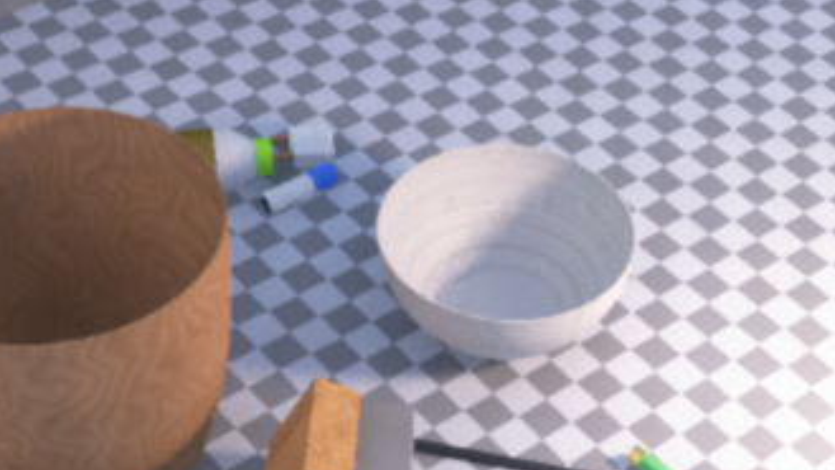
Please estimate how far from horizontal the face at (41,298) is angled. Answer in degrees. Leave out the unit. 78
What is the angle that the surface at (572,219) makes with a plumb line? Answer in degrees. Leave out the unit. 28
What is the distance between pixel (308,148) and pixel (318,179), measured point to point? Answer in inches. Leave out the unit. 1.4
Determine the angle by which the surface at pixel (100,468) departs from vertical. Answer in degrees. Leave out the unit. 9
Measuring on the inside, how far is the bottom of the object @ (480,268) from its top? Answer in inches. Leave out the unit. 3.4
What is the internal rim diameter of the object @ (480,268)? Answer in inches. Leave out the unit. 7.3
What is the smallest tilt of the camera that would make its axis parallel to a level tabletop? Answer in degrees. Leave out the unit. 43
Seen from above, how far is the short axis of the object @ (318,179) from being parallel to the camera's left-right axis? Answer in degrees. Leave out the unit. 51
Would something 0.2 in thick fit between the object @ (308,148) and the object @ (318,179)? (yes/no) Yes.
